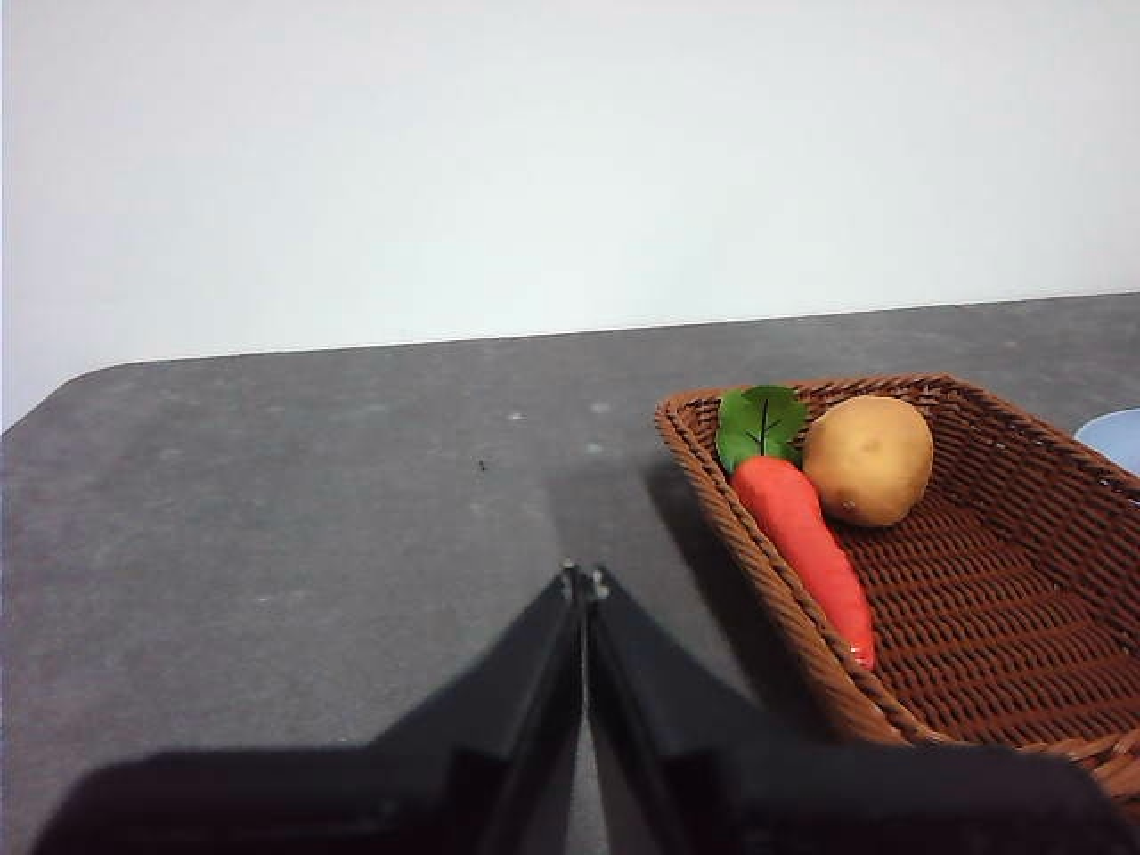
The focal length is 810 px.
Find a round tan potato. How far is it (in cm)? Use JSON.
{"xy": [871, 456], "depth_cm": 39.3}
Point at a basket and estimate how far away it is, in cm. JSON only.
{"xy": [998, 590], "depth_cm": 36.8}
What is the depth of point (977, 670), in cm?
31.8
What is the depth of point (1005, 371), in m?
0.666
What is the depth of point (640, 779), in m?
0.082
